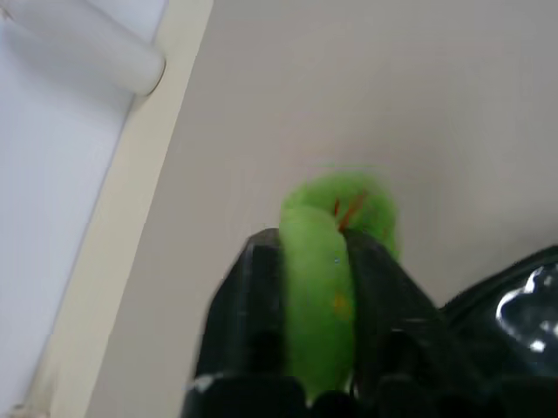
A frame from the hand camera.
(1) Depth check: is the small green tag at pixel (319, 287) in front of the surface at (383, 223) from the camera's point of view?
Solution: yes
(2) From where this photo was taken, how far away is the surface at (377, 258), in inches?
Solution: about 3 in
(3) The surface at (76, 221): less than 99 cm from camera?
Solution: yes
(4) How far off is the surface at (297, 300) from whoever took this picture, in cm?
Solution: about 6 cm
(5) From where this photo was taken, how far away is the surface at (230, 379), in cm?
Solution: about 5 cm
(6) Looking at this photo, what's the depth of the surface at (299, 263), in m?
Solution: about 0.07 m
